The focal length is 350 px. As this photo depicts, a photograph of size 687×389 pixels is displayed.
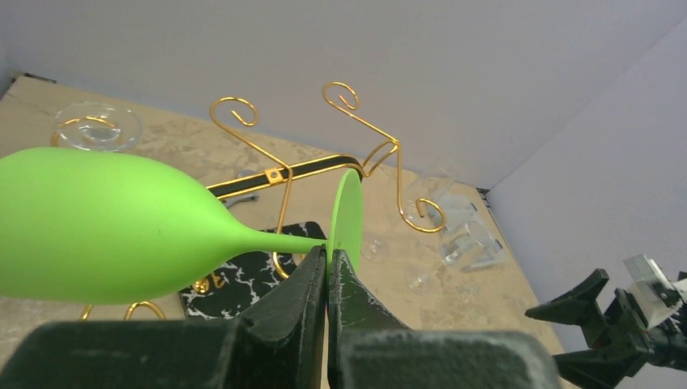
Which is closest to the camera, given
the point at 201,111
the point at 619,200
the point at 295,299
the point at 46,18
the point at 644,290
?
the point at 295,299

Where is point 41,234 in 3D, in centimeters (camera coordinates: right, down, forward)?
(-10.0, 1.2, 11.2)

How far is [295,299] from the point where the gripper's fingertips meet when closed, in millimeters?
59

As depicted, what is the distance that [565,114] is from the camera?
3.005 ft

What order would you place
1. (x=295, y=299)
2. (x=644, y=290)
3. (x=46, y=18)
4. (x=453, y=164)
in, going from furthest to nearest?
1. (x=453, y=164)
2. (x=46, y=18)
3. (x=644, y=290)
4. (x=295, y=299)

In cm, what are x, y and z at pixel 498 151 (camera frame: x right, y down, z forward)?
(42.6, -13.0, 98.7)

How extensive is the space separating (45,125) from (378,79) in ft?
1.954

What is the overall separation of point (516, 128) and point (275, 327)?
3.261 feet

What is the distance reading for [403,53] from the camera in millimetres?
699

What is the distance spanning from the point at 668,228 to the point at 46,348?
38.09 inches

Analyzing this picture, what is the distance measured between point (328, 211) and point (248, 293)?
0.864ft

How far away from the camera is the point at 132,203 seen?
12.2 cm

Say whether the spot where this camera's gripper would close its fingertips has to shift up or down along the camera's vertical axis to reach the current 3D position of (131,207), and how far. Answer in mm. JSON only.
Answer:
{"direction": "up", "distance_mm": 21}

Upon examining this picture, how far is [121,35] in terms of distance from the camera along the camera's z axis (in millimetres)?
582

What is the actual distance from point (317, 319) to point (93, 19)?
69.0 centimetres

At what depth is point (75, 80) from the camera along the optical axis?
0.625 m

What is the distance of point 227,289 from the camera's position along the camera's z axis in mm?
498

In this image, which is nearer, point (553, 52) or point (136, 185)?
point (136, 185)

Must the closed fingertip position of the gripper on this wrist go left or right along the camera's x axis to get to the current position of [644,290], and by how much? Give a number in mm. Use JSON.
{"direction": "right", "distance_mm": 355}

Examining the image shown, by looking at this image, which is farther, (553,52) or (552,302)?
(553,52)

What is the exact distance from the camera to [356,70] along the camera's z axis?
2.334 feet

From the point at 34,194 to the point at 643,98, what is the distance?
1062mm

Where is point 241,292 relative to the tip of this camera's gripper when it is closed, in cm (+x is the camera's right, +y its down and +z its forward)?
(-14.9, 11.5, 35.7)

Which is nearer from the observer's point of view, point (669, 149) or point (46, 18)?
point (46, 18)

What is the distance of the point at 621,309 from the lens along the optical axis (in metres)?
0.433

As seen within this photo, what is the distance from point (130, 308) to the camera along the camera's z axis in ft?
1.429

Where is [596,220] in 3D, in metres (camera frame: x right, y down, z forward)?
(0.601, 0.054, 0.835)
